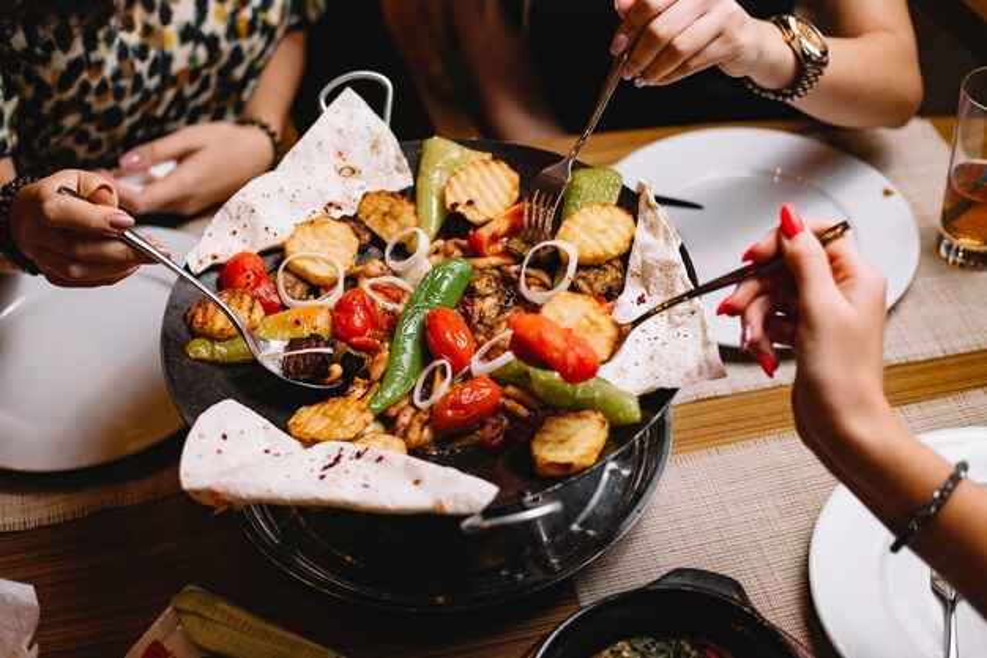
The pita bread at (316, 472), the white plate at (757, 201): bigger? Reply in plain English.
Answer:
If the pita bread at (316, 472) and the white plate at (757, 201) were placed side by side, the bigger would be the white plate.
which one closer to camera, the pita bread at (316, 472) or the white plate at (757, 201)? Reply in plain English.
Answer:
Of the pita bread at (316, 472) and the white plate at (757, 201), the lower depth value goes to the pita bread.
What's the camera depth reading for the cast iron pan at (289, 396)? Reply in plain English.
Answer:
The z-distance from the camera to the cast iron pan at (289, 396) is 92.3 cm.
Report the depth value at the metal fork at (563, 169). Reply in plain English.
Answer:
The camera's distance to the metal fork at (563, 169) comes out to 99.7 cm.
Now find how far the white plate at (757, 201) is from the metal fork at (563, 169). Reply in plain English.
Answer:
Measured point to point, the metal fork at (563, 169) and the white plate at (757, 201) are 23.6 cm apart.
